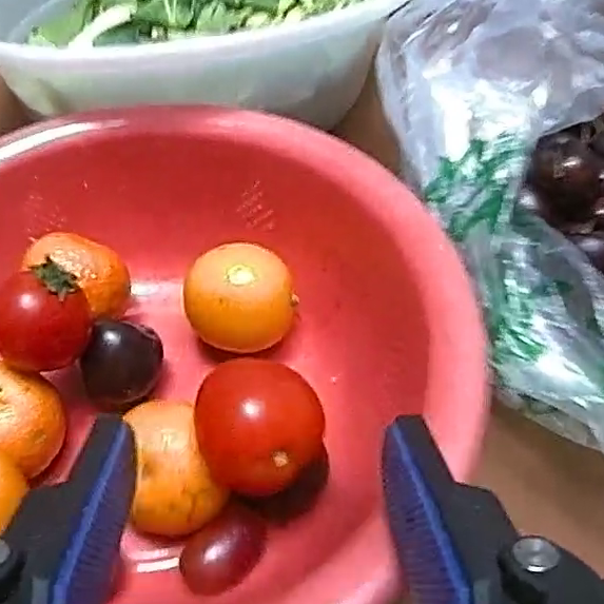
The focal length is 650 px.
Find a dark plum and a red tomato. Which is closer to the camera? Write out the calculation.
Dark plum: at (123, 365), depth ~ 19.5 cm
Red tomato: at (257, 426), depth ~ 14.7 cm
Depths: 14.7 < 19.5
Closer to the camera: red tomato
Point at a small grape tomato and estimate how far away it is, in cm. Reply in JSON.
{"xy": [221, 548], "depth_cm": 16.1}
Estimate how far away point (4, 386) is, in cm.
18.1
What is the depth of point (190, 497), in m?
0.161
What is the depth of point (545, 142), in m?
0.233
